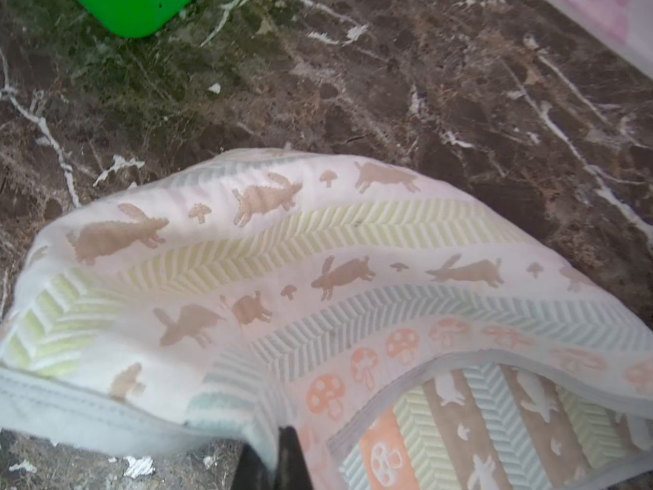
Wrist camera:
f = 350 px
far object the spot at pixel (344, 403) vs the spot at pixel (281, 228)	spot at pixel (344, 403)
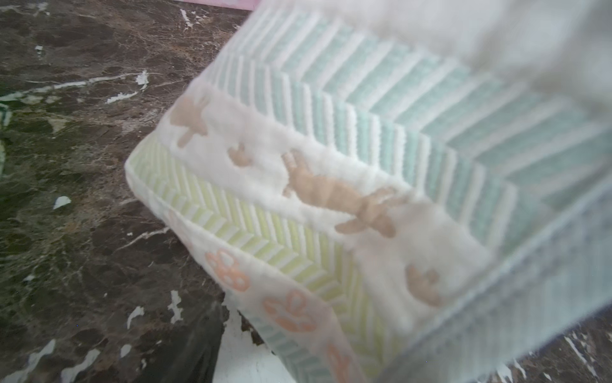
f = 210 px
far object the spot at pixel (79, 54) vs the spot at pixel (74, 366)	spot at pixel (79, 54)
